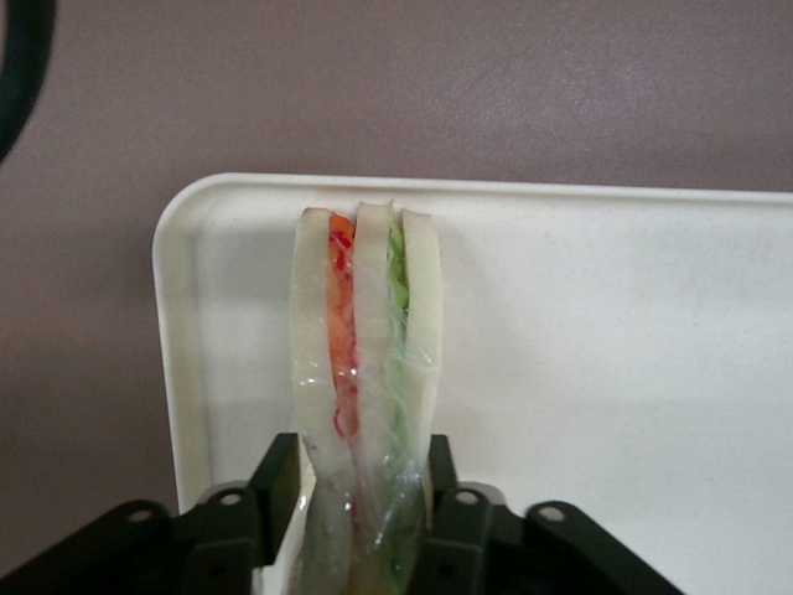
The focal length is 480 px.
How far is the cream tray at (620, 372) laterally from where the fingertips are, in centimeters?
Close to 10.2 centimeters to the right.
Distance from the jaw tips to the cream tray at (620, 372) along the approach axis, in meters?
The cream tray at (620, 372) is 0.035 meters ahead.
